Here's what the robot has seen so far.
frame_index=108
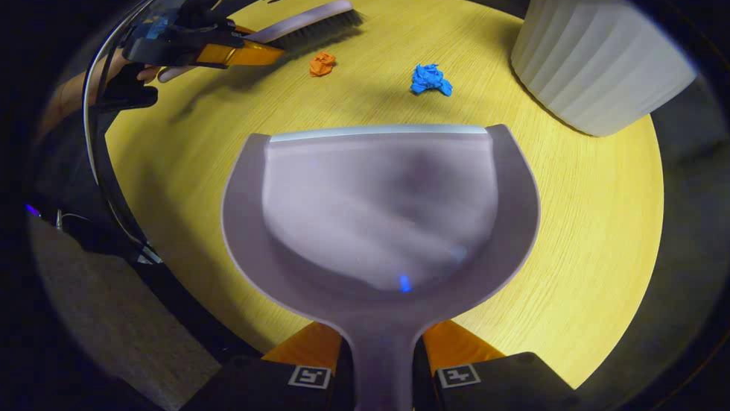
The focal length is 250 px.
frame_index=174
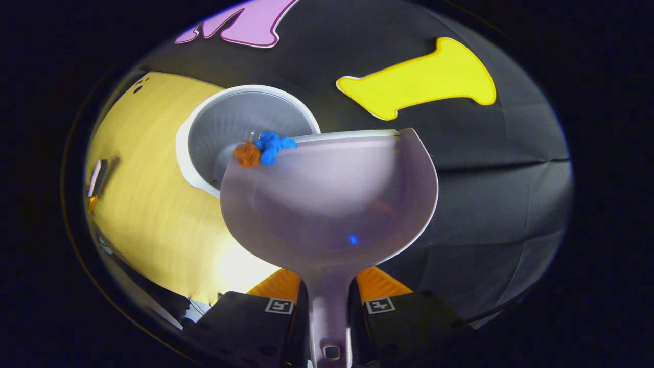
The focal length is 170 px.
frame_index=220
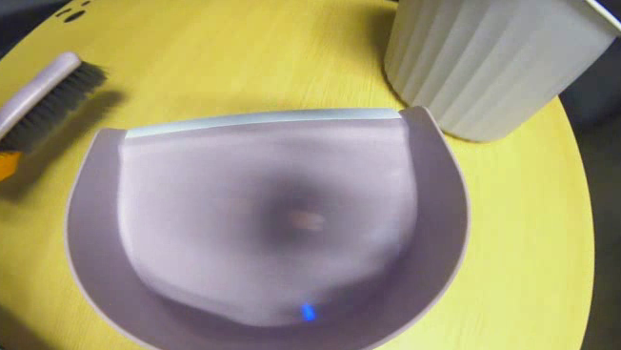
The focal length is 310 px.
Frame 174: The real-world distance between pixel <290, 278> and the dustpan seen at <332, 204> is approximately 9.4 centimeters.
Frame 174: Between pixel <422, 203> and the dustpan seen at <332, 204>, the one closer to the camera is pixel <422, 203>.
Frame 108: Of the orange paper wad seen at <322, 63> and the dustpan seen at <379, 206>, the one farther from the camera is the orange paper wad.
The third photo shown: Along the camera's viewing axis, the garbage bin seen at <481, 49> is 17.4 centimeters out.
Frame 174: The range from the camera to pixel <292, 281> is 9.7 centimeters.
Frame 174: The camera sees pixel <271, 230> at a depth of 15.5 centimeters.
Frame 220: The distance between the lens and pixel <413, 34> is 21.7 centimeters.
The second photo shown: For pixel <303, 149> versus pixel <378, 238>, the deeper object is pixel <303, 149>.
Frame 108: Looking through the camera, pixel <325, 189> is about 17.8 centimeters away.
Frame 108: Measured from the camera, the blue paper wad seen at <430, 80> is 20.6 centimeters away.
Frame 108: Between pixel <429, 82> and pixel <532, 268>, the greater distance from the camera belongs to pixel <429, 82>.
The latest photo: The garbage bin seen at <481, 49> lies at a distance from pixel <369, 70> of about 13.9 centimeters.
